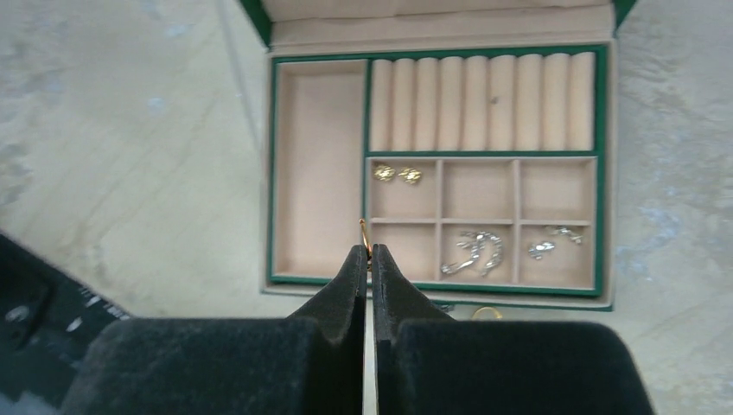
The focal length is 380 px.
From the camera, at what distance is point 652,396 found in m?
0.276

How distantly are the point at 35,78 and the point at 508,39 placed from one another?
16.75 inches

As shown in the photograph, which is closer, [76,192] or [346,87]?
[346,87]

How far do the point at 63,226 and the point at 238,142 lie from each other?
0.192 m

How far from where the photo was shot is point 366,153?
24.9cm

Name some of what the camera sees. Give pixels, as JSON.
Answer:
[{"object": "ring rolls", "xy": [484, 103]}, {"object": "thin gold ring", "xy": [364, 233]}]

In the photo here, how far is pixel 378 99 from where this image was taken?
0.250 metres

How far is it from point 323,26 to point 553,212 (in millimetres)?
197

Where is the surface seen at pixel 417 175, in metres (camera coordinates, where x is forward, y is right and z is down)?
(0.258, 0.030, -0.026)

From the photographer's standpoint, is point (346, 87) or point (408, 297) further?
point (346, 87)

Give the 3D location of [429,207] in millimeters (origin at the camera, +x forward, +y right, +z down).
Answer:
(258, 38, -4)

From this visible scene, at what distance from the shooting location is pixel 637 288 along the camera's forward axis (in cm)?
27.8

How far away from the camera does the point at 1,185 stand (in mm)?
360

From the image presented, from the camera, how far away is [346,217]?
268mm

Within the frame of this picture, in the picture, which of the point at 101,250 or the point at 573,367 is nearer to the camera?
the point at 573,367

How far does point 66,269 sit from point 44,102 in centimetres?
16.0

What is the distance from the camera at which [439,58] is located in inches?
9.70

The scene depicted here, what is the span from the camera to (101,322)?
13.35 inches
